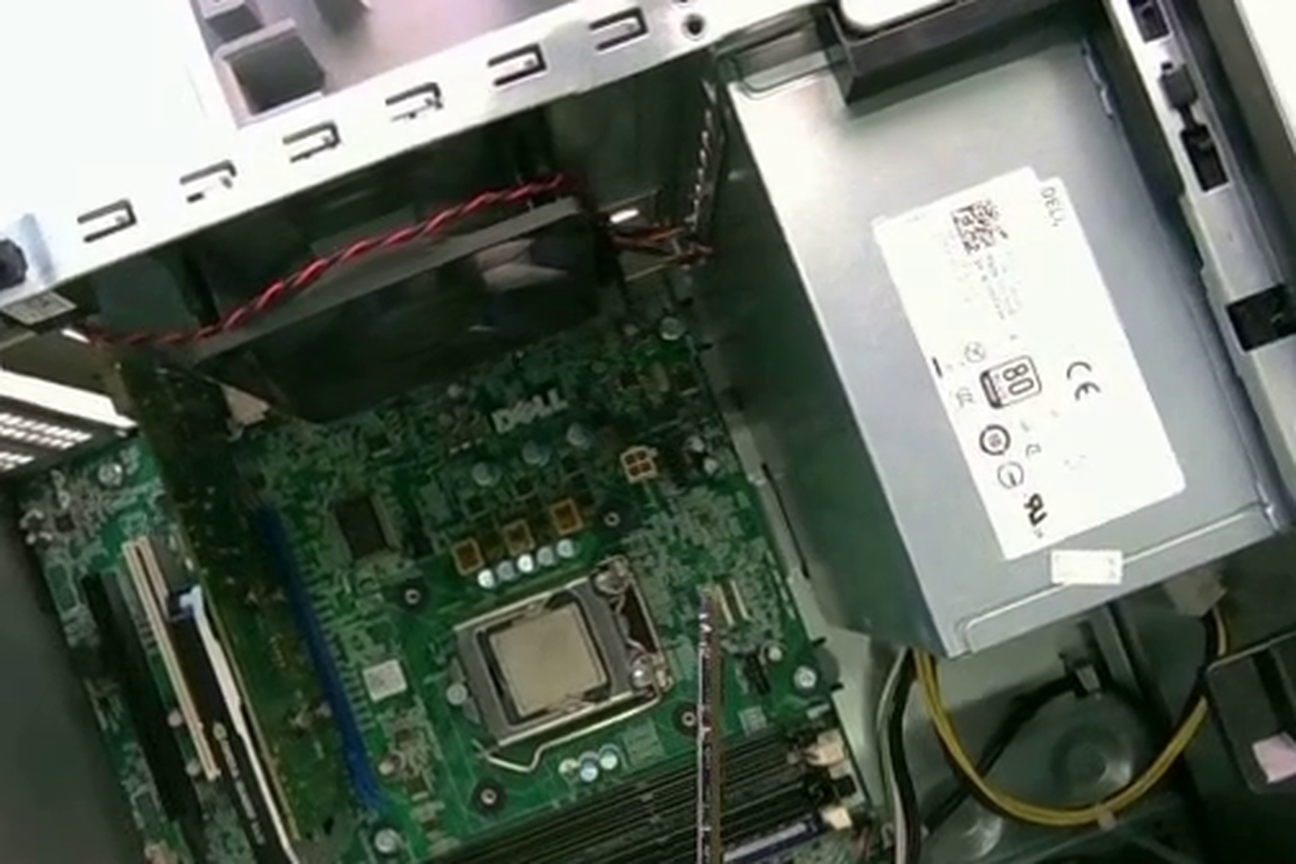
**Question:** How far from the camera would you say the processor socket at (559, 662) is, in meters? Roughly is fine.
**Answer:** 0.35 meters.

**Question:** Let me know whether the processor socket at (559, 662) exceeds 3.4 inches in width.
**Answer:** No.

